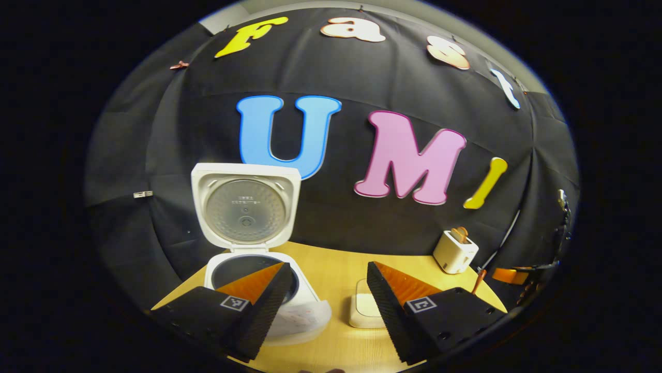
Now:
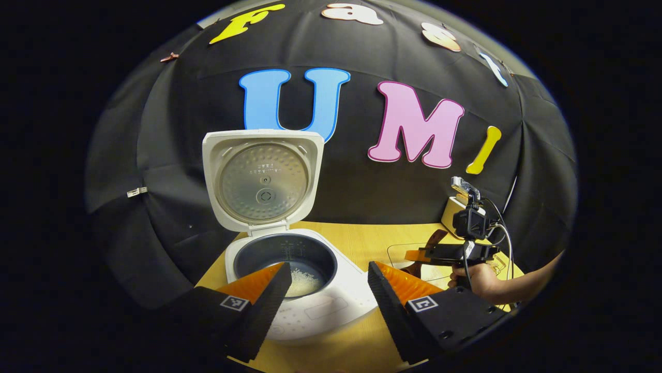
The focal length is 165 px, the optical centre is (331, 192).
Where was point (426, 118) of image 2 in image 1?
[420, 152]
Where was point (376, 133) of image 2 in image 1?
[364, 167]
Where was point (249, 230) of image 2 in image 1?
[232, 248]
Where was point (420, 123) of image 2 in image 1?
[413, 157]
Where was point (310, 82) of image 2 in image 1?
[300, 111]
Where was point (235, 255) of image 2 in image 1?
[214, 267]
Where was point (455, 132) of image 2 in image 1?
[453, 166]
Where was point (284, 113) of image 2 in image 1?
[275, 142]
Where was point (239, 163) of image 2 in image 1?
[222, 193]
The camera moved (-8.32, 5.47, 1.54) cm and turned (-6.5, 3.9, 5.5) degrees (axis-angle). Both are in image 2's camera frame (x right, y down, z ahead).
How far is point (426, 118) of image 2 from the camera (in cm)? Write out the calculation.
Same point in image 1: (420, 152)
Lens distortion: too large to triangulate
Depth ≈ 43.5 cm
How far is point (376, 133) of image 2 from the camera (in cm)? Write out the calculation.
Same point in image 1: (364, 167)
Lens distortion: too large to triangulate
Depth ≈ 47.4 cm
